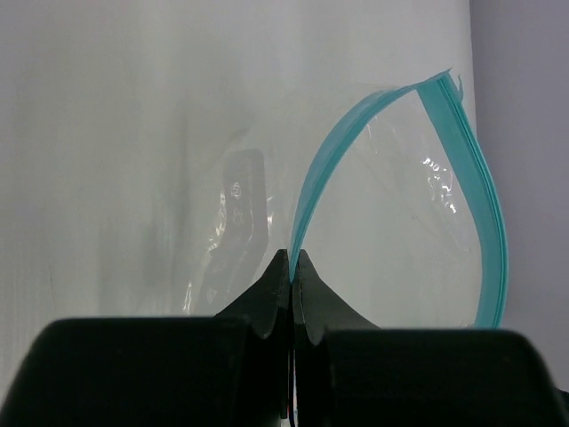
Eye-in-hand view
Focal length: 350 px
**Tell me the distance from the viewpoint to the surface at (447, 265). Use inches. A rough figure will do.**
About 20 inches.

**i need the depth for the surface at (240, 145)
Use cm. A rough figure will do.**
About 27 centimetres.

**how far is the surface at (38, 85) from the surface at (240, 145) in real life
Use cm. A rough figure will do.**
About 13 centimetres.

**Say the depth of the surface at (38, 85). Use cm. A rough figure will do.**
About 19 centimetres.

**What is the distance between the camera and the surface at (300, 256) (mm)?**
About 134 millimetres.

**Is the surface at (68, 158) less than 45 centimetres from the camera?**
Yes.

